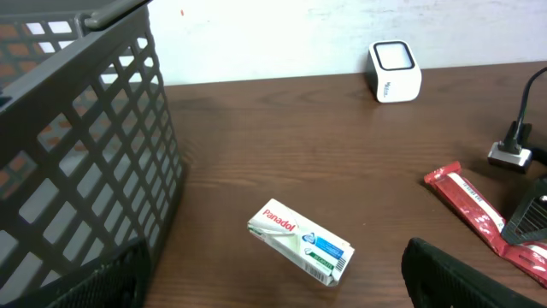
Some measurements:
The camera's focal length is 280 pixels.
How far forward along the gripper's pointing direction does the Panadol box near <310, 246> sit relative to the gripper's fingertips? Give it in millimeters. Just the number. 176
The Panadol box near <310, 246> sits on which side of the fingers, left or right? right
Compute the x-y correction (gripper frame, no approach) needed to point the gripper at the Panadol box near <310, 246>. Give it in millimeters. 40 to the right and 170 down
